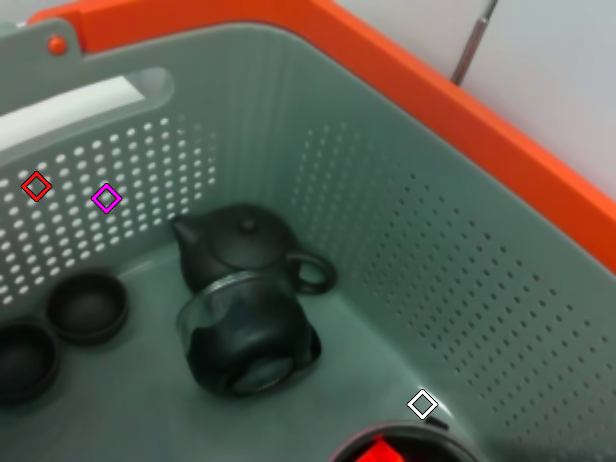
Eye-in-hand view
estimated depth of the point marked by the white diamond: 38.2 centimetres
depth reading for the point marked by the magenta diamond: 35.1 centimetres
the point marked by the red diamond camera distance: 31.6 centimetres
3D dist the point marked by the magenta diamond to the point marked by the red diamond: 4.3 centimetres
